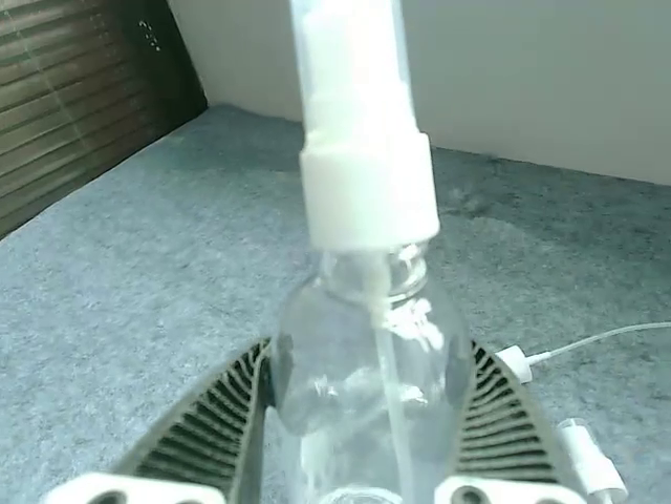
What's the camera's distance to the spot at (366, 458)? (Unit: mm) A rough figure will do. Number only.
101
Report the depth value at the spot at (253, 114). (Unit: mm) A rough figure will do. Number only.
692
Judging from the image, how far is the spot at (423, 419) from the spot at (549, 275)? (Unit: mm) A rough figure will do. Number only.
299
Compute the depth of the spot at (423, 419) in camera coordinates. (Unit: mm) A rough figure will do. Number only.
99
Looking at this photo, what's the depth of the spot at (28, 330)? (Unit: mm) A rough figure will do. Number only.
434
